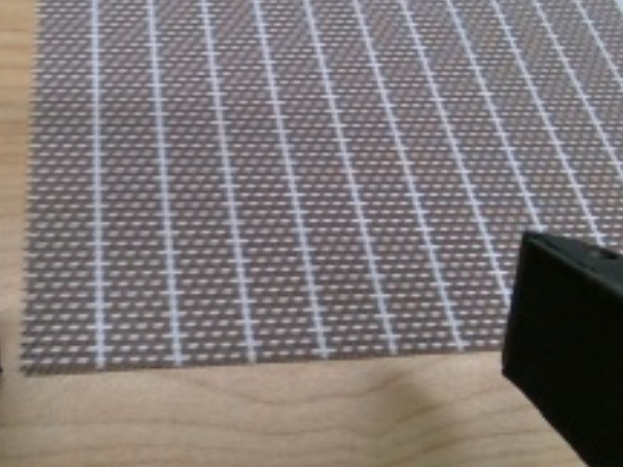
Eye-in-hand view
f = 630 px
Along the camera's viewing axis, point column 232, row 38 is 142 mm out.
The z-distance from the camera to point column 552, row 260 is 90 mm.
When point column 586, row 134 and point column 281, row 364 are compared by distance to the camera, the closer is point column 281, row 364.
